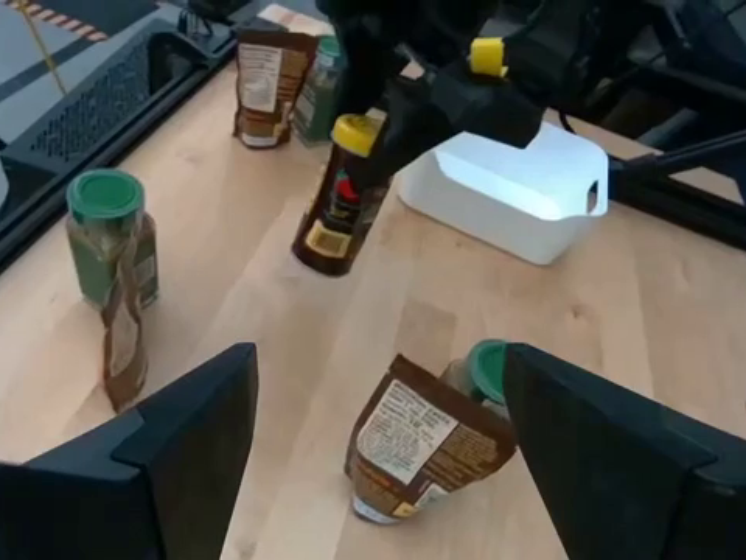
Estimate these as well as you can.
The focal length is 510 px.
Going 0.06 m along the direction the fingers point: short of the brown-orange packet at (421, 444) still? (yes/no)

Yes.

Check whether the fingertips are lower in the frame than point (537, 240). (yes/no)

Yes.

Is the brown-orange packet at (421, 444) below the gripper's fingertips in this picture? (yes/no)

Yes.

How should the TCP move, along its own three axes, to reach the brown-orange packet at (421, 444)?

3.9 cm to the right, 12.1 cm down, 13.4 cm forward.

